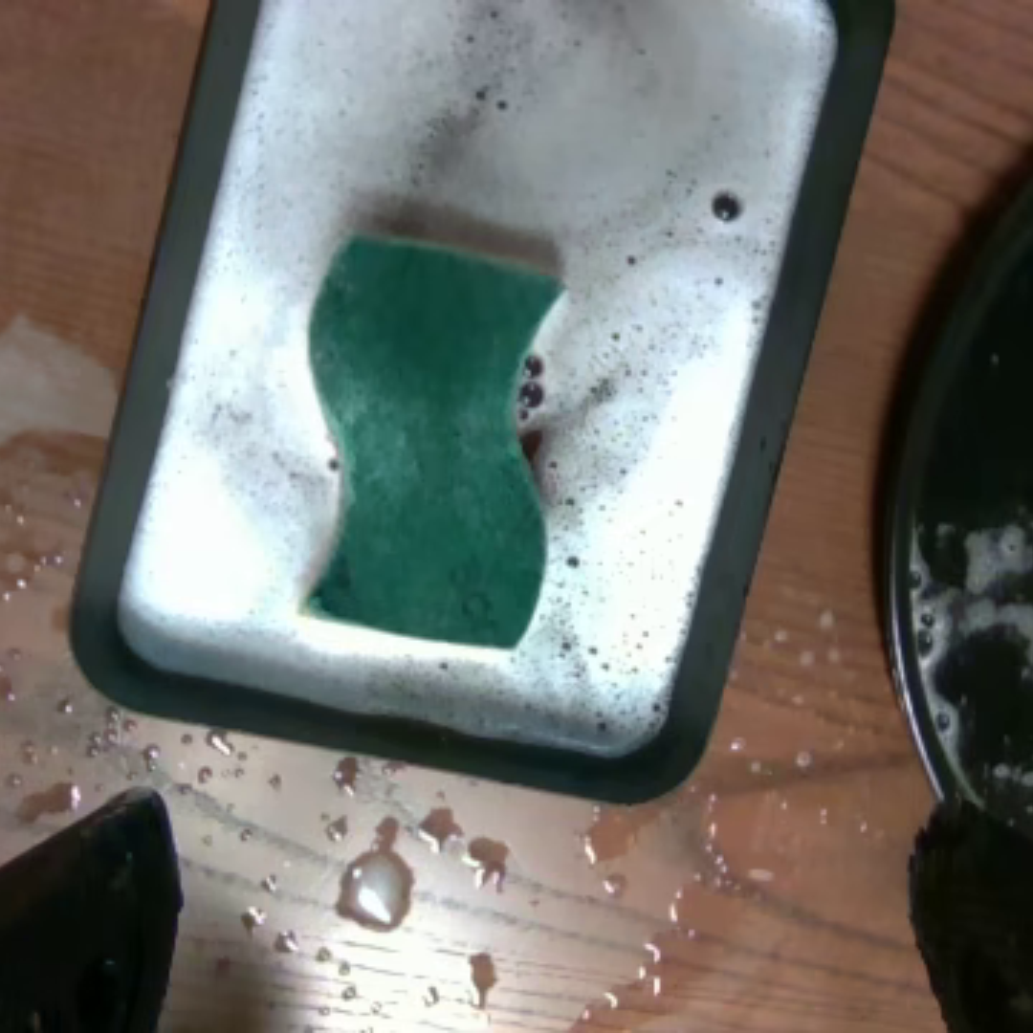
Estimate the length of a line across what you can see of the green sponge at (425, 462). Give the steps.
Physical span ~ 11.4 cm
Opposite edges: (415, 636), (439, 247)
Span in the image = sqrt((439 - 415)**2 + (636 - 247)**2) = 390 px
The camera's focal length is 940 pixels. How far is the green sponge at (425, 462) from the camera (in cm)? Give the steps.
Depth = focal length * physical span / span in the image = 940 * 11.4 / 390 = 27.5 cm
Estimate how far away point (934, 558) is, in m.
0.324
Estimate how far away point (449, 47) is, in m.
0.278
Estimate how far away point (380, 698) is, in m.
0.292
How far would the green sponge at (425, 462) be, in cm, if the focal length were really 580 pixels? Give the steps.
Depth = focal length * physical span / span in the image = 580 * 11.4 / 390 = 17.0 cm
